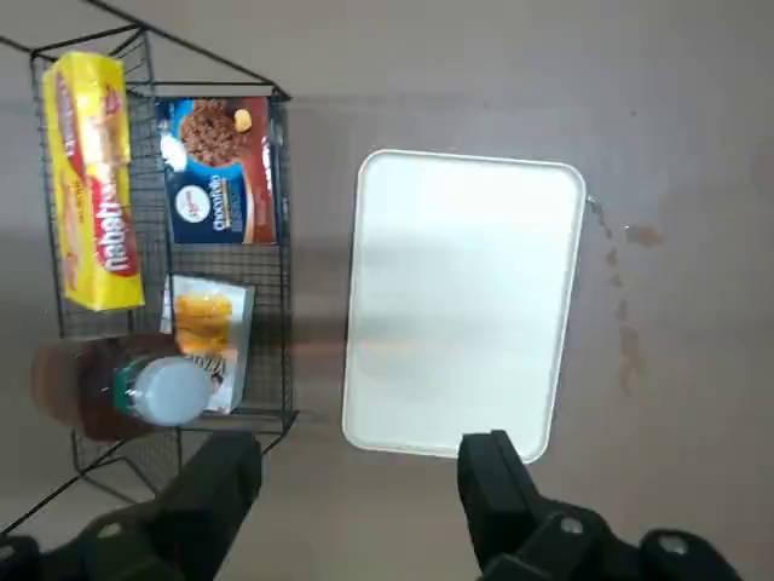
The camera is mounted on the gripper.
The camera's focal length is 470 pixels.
<question>The length of the cream tray is what?</question>
<answer>386 millimetres</answer>
<question>Teleop here, how wide is the cream tray so I can set the jaws?</question>
<answer>271 millimetres</answer>
<question>Distance of the Oriental Leaf beverage from the lens?</question>
<answer>278 millimetres</answer>
